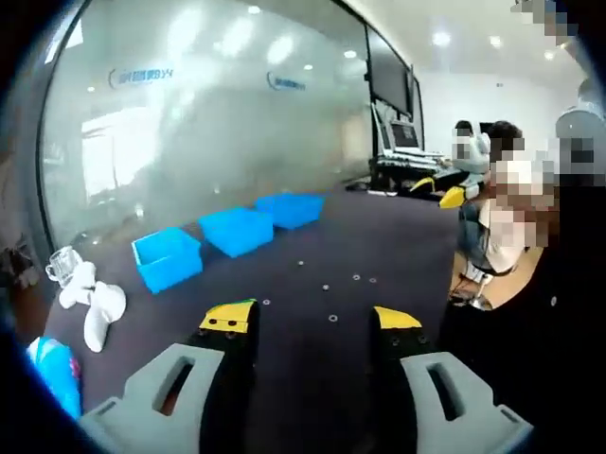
Find the depth of the point at (362, 75). Measure in centimeters. No need to be exact. Answer in JSON. Answer: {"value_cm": 117}
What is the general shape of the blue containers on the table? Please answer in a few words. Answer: Rectangular and open-topped
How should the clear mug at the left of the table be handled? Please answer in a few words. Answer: Gently, gripping it by the handle
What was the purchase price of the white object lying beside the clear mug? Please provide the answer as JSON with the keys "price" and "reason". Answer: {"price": null, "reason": "The price cannot be determined from the photo."}
What's the depth of the dark desk at (379, 236) in this frame? Measure in centimeters. No need to be exact. Answer in JSON. Answer: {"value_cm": 41}
Answer this for the image: the point at (264, 310) closer to the camera than the point at (350, 251)? Answer in JSON. Answer: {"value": true}
